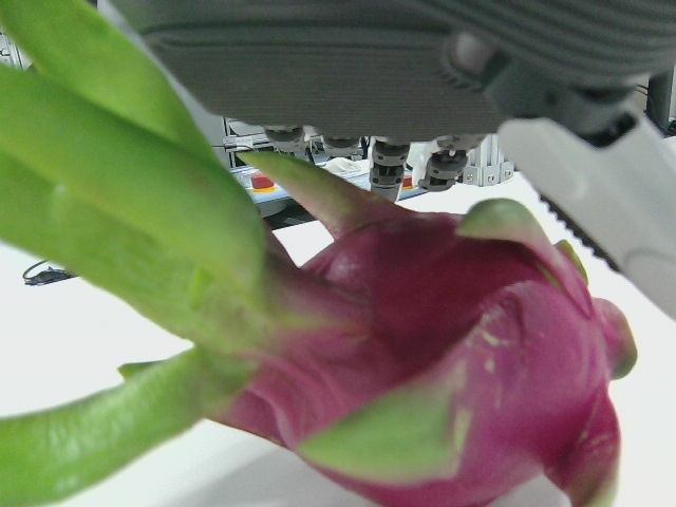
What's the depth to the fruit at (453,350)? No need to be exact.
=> Roughly 11 cm.
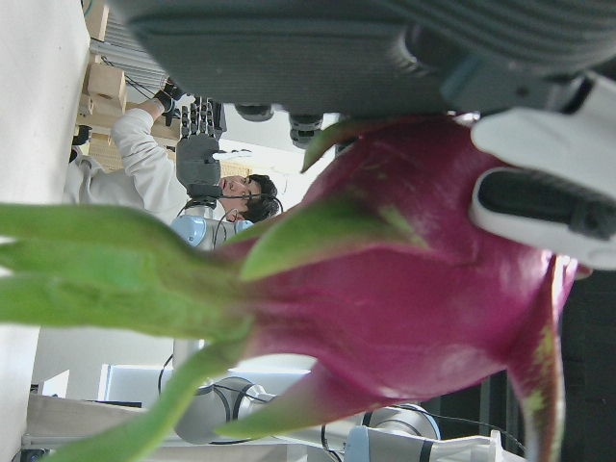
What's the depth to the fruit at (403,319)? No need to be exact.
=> Roughly 11 cm.
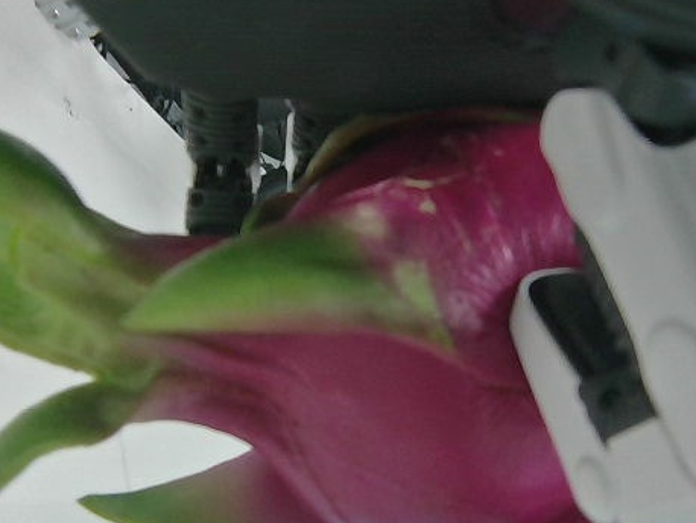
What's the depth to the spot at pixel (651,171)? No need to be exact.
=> Roughly 7 cm.
